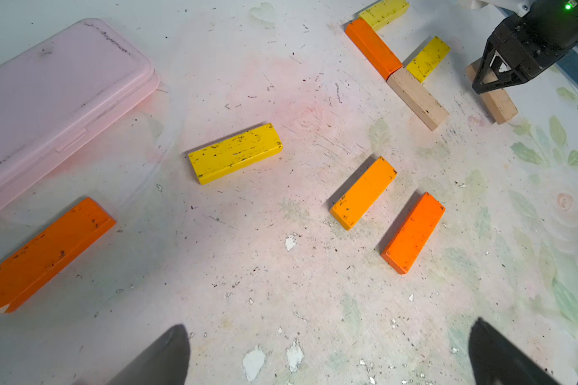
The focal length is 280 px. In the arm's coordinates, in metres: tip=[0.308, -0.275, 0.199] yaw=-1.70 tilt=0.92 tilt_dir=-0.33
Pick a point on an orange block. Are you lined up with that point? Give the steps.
Orange block: pixel (48, 252)
Where the gripper would land if lowered straight down: (278, 310)
Offset right in the image ~ -0.184 m
Offset up in the image ~ 0.040 m
Image right, in the arm's axes = (cos(yaw), sin(yaw)) = (cos(-1.70), sin(-1.70)) = (-0.129, -0.992)
Image up, in the arm's axes = (-sin(yaw), cos(yaw)) = (0.992, -0.129)
Move = offset right * image right + offset up * image up = -0.184 * (-0.129, -0.992) + 0.040 * (0.992, -0.129) = (0.063, 0.177) m
Goal = tip + move = (0.308, -0.275) + (0.063, 0.177) = (0.371, -0.098) m
Distance to move = sqrt(0.063**2 + 0.177**2) = 0.188 m
Lined up (within 0.02 m)? 0.188 >= 0.02, so no
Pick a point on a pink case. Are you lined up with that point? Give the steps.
Pink case: pixel (17, 120)
Where the gripper would land if lowered straight down: (278, 310)
Offset right in the image ~ -0.227 m
Offset up in the image ~ 0.136 m
Image right, in the arm's axes = (cos(yaw), sin(yaw)) = (cos(-1.70), sin(-1.70)) = (-0.129, -0.992)
Image up, in the arm's axes = (-sin(yaw), cos(yaw)) = (0.992, -0.129)
Move = offset right * image right + offset up * image up = -0.227 * (-0.129, -0.992) + 0.136 * (0.992, -0.129) = (0.164, 0.208) m
Goal = tip + move = (0.308, -0.275) + (0.164, 0.208) = (0.472, -0.067) m
Distance to move = sqrt(0.164**2 + 0.208**2) = 0.265 m
Lined up (within 0.02 m)? 0.265 >= 0.02, so no
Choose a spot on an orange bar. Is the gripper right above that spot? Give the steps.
Orange bar: pixel (361, 34)
Where the gripper would land if lowered straight down: (278, 310)
Offset right in the image ~ 0.086 m
Offset up in the image ~ 0.312 m
Image right, in the arm's axes = (cos(yaw), sin(yaw)) = (cos(-1.70), sin(-1.70)) = (-0.129, -0.992)
Image up, in the arm's axes = (-sin(yaw), cos(yaw)) = (0.992, -0.129)
Move = offset right * image right + offset up * image up = 0.086 * (-0.129, -0.992) + 0.312 * (0.992, -0.129) = (0.298, -0.126) m
Goal = tip + move = (0.308, -0.275) + (0.298, -0.126) = (0.606, -0.401) m
Distance to move = sqrt(0.298**2 + (-0.126)**2) = 0.324 m
Lined up (within 0.02 m)? 0.324 >= 0.02, so no
